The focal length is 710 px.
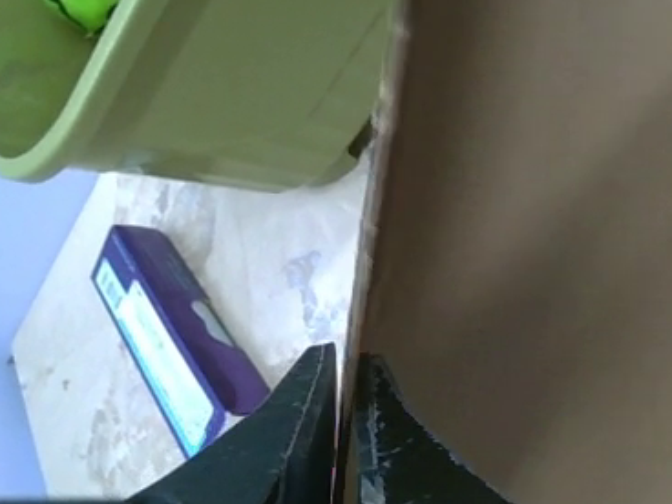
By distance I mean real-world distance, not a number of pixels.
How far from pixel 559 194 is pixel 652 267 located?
0.100 ft

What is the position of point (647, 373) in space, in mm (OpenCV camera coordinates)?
(77, 30, 171)

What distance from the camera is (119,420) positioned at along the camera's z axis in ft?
1.80

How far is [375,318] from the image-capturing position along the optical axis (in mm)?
163

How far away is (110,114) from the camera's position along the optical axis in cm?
27.7

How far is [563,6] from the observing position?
0.15 metres

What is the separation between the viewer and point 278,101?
0.32 m

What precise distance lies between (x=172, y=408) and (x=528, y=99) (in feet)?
1.09

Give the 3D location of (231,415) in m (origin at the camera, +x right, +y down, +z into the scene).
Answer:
(-0.056, 0.088, 0.391)

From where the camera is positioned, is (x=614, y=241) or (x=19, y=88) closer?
(x=614, y=241)

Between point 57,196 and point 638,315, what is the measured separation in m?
0.55

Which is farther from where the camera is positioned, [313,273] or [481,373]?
[313,273]

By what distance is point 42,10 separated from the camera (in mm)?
440

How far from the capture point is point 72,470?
0.59 m

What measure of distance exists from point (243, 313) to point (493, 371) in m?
0.30

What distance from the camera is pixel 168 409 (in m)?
0.43

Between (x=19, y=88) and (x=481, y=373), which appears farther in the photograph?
(x=19, y=88)

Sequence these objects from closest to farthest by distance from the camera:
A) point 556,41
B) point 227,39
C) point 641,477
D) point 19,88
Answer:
point 556,41, point 641,477, point 227,39, point 19,88

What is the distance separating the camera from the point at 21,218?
2.036 feet

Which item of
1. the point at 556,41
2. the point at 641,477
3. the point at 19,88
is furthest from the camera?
the point at 19,88

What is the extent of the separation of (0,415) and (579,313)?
0.66 metres

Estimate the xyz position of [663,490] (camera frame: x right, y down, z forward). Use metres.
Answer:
(0.086, 0.062, 0.180)

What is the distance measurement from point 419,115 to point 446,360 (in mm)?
57
